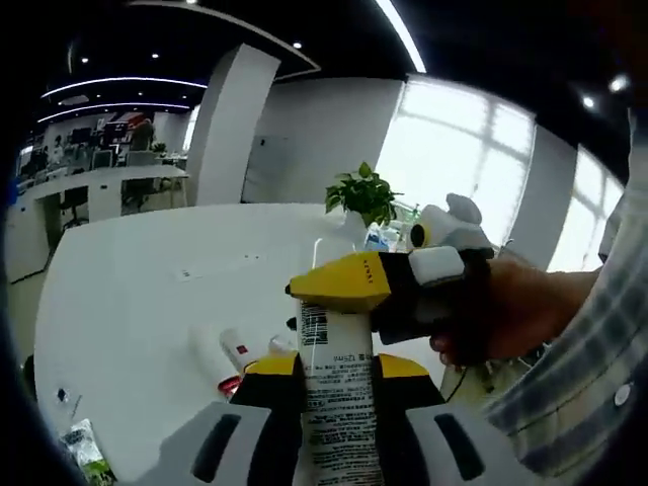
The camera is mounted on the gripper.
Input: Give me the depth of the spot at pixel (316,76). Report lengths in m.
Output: 2.433 m
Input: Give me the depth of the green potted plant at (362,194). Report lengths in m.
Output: 1.003 m
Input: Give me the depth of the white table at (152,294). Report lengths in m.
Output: 0.334 m
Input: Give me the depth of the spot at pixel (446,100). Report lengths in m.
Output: 1.775 m
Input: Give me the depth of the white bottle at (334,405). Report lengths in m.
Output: 0.081 m
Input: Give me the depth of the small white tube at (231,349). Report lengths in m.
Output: 0.281 m
